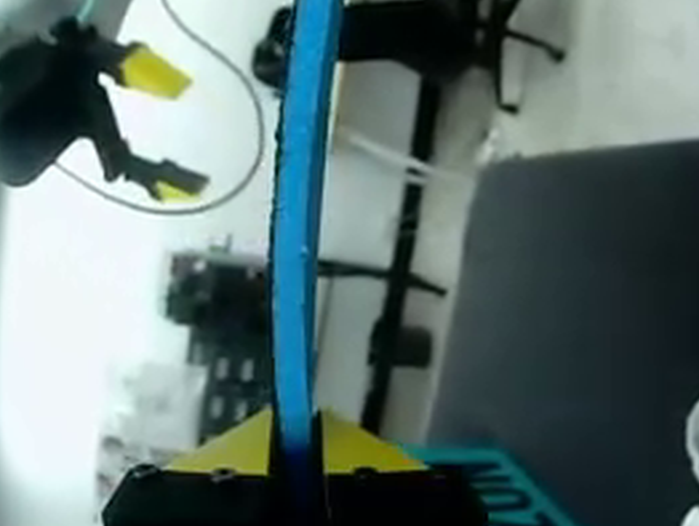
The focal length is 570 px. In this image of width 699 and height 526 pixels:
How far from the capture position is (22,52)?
331mm

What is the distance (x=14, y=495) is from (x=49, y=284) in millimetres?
1588

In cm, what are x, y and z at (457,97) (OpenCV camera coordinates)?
(60.8, -89.9, 298.0)

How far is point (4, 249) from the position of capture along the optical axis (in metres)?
2.907

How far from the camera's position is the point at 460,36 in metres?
2.082

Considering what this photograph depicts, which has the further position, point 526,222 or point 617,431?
point 526,222

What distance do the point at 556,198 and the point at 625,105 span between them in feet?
3.892

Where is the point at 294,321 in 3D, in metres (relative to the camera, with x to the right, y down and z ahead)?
(-0.009, 0.010, 0.097)

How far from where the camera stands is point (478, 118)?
268.2 cm

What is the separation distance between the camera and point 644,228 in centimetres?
50.4

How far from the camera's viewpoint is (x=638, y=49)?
152.6 cm

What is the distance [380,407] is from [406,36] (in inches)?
89.72

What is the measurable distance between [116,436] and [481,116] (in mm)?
2780

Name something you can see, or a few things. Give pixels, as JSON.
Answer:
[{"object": "insole", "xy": [305, 78]}]

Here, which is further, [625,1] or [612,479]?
[625,1]

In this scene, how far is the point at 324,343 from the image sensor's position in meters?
3.322

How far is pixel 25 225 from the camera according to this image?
9.535 feet

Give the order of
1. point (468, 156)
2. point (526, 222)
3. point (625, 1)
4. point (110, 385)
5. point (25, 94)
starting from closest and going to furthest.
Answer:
point (25, 94)
point (526, 222)
point (625, 1)
point (468, 156)
point (110, 385)
